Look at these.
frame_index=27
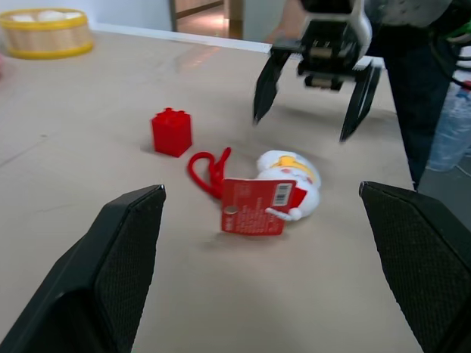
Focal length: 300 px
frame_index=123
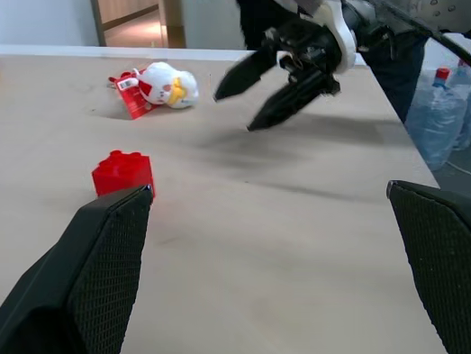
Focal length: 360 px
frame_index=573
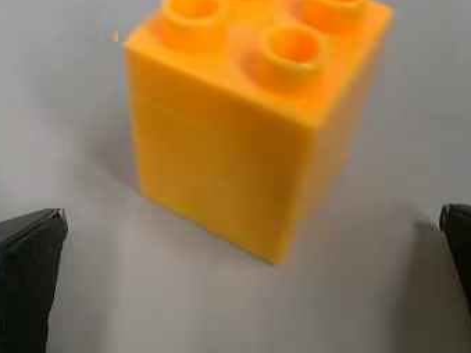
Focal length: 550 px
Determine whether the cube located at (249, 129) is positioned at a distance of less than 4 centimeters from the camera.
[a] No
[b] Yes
[a] No

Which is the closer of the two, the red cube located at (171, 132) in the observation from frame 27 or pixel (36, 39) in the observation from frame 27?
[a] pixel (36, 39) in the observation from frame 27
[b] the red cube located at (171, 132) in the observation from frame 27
[b] the red cube located at (171, 132) in the observation from frame 27

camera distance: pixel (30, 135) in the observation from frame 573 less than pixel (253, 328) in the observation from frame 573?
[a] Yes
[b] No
[b] No

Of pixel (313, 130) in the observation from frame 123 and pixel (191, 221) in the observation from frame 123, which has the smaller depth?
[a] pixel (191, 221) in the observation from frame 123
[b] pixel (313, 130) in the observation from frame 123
[a] pixel (191, 221) in the observation from frame 123

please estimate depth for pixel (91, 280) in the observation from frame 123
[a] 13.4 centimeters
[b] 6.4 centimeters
[b] 6.4 centimeters

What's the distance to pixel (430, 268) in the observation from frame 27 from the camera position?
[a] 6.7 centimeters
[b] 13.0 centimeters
[a] 6.7 centimeters

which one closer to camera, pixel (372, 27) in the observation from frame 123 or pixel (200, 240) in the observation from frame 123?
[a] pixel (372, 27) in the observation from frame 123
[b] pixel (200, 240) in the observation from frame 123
[b] pixel (200, 240) in the observation from frame 123

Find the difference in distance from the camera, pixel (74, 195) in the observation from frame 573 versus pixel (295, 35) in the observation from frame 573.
2.7 centimeters

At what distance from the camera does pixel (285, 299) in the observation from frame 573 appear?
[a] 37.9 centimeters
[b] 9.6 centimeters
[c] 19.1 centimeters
[b] 9.6 centimeters

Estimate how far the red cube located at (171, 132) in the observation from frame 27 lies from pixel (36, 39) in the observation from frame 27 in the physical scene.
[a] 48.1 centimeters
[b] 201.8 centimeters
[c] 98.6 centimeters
[a] 48.1 centimeters

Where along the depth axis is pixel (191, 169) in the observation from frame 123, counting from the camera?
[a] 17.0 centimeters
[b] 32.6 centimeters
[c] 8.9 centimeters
[b] 32.6 centimeters

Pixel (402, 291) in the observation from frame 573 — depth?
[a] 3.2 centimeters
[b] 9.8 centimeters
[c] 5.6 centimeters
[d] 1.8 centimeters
[b] 9.8 centimeters

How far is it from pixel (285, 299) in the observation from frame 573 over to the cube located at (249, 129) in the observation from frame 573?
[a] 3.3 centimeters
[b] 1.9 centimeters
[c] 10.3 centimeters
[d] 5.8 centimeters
[a] 3.3 centimeters

